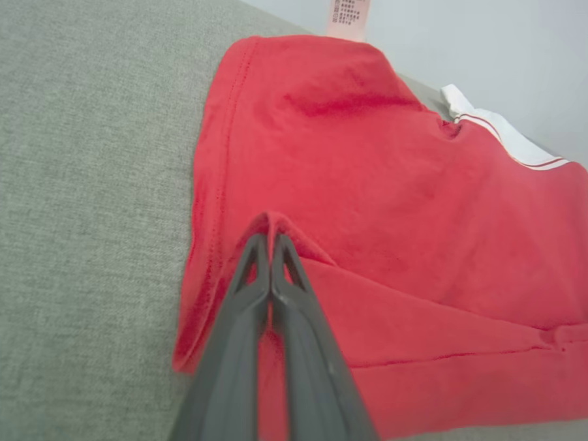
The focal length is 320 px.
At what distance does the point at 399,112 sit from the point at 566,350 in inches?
7.68

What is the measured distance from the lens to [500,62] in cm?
59.9

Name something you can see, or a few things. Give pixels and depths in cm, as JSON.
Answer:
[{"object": "garment", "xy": [393, 214], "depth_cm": 19.8}, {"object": "care label", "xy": [348, 12], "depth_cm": 21.6}]

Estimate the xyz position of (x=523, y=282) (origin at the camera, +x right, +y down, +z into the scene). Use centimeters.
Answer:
(15.8, 4.3, 23.0)

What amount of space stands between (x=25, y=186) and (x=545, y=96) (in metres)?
0.856

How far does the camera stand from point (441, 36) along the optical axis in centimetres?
54.6

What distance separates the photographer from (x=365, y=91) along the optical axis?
0.743 feet

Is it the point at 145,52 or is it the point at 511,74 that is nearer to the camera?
the point at 145,52

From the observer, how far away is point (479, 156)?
275 millimetres

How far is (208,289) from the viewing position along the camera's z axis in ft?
0.397

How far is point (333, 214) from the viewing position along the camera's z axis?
7.07 inches

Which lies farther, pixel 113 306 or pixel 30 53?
pixel 30 53

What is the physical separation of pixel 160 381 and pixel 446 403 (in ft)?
0.439

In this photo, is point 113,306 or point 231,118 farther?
point 231,118

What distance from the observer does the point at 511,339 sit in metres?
0.188

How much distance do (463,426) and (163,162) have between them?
0.658ft

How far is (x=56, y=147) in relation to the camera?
0.401 feet

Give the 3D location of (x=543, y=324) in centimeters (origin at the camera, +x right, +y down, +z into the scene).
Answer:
(16.8, 7.0, 22.2)
